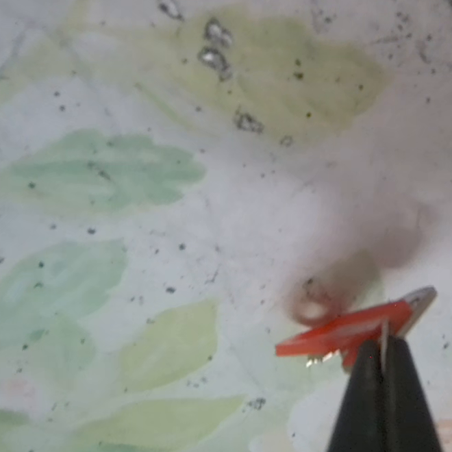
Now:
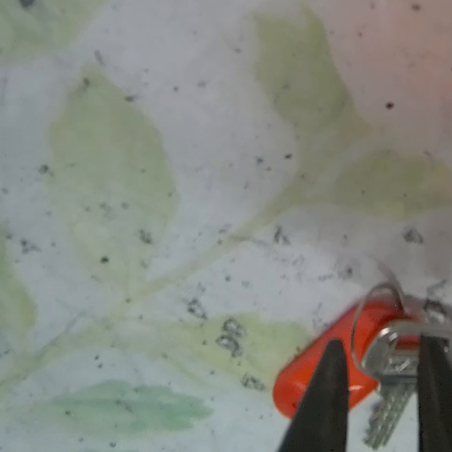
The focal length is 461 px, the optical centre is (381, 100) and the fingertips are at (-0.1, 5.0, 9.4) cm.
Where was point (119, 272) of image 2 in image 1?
out of view
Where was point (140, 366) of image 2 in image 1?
[110, 105]
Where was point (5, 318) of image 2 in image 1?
out of view
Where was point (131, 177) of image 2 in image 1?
out of view
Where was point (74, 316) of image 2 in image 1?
[21, 28]
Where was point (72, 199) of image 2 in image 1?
out of view
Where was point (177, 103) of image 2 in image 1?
out of view
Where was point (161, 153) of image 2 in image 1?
out of view
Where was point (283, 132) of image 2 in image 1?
out of view
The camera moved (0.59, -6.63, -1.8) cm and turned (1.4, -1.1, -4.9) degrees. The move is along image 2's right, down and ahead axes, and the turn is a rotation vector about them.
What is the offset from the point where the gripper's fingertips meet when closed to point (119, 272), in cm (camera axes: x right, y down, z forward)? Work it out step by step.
Same point in image 1: out of view, so can't triangulate
Depth ≈ 10.6 cm
Right of the camera ≈ -6.0 cm
Down from the camera ≈ 3.7 cm
From the fingertips = (right, down, depth) - fingertips = (-6.0, 3.7, 10.6) - (-0.1, 5.0, 9.4) = (-5.9, -1.3, 1.2) cm
Between the fingers? no
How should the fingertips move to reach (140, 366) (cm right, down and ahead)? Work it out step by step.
Same point in image 1: (110, 105)
Lens distortion: small
With the camera's turn undone = (110, 105) rotated by (-1.4, 1.1, 4.9) degrees = (122, 94)
Parallax in y = 94 - 366 = -272 px
Pixels from centre = 94 - 100 = -6 px
Depth = (focal length · move down - pixels from centre · move ahead) / parallax = (461 · (-6.63) - (-6) · (-1.8)) / (-272) = (-3056.43 - 10.8) / (-272) = -3067.23 / (-272) = 11.3 cm
Right of the camera ≈ -5.9 cm
Down from the camera ≈ 6.1 cm
From the fingertips = (right, down, depth) - fingertips = (-5.9, 6.1, 11.3) - (-0.1, 5.0, 9.4) = (-5.8, 1.1, 1.9) cm
Between the fingers? no
